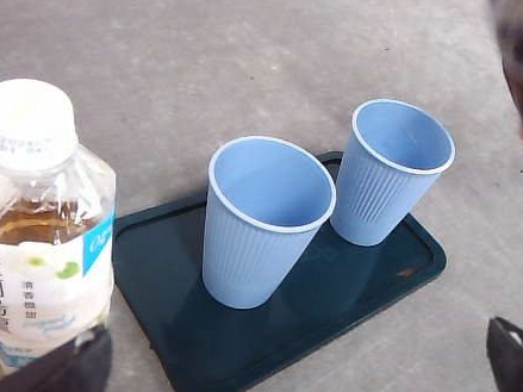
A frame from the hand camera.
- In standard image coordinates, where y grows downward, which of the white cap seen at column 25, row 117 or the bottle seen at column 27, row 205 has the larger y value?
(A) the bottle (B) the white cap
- A
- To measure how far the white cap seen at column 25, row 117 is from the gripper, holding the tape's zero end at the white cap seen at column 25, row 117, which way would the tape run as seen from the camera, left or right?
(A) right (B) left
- A
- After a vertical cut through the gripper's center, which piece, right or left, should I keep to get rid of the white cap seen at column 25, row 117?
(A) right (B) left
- A
